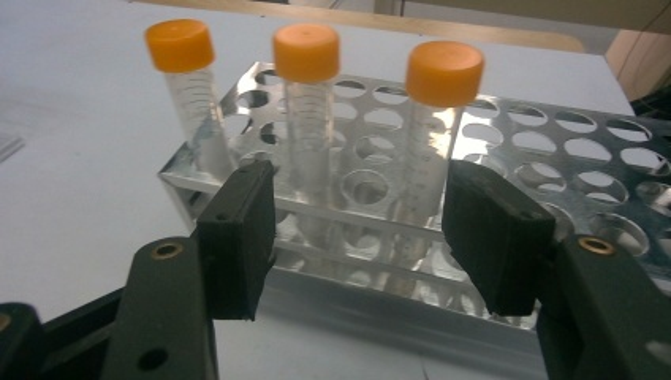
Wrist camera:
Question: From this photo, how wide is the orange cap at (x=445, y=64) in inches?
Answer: 0.8 inches

